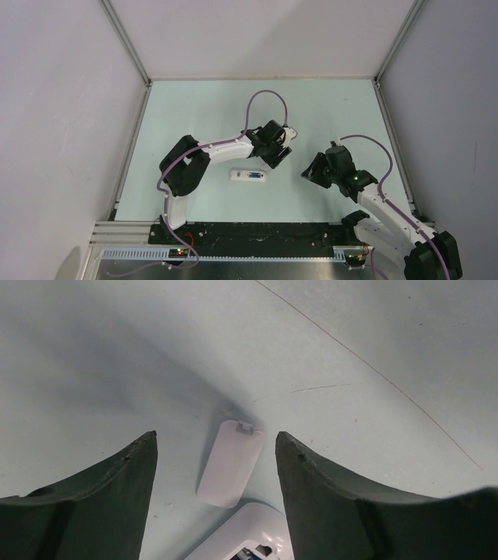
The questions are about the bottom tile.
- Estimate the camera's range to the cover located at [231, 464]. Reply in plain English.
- In this image, the depth of the cover located at [231, 464] is roughly 17.5 cm.
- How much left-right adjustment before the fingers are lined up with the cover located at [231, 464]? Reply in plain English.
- Relative to the jaws, the side-to-side position of the cover located at [231, 464] is 0.8 cm right.
